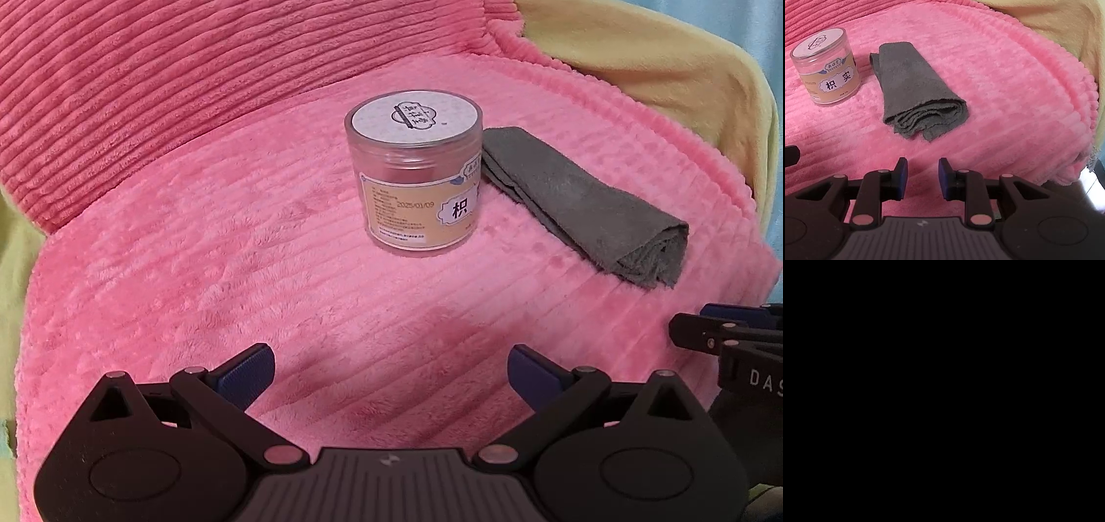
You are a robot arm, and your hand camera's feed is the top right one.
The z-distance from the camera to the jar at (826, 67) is 8.1 inches.
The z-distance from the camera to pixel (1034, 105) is 9.3 inches.
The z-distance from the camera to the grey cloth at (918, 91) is 8.2 inches.
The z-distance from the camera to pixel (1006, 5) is 16.0 inches.
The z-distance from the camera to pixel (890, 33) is 14.8 inches.
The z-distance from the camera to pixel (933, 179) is 6.8 inches.
